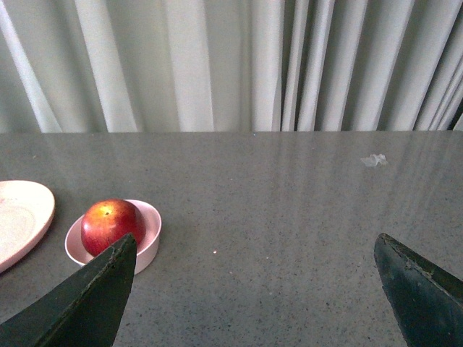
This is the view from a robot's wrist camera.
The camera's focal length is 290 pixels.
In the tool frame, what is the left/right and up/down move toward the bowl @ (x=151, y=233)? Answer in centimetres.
left: 12.0, then down: 19.8
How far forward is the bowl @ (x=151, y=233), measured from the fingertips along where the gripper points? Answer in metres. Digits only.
0.230
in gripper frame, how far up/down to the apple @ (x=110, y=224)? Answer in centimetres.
down: 15.2
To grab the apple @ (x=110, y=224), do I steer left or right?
left
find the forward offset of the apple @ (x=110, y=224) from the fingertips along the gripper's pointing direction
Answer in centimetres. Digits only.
19.3
